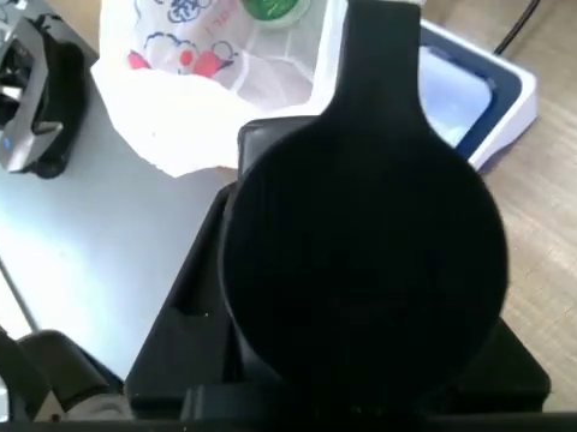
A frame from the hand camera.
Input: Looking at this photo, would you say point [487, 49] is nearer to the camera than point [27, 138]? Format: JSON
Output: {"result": true}
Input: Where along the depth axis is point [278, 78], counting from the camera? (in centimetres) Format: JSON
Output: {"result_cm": 39}
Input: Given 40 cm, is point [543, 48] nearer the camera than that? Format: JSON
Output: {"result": true}
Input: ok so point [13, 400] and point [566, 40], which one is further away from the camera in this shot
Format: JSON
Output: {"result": "point [13, 400]"}
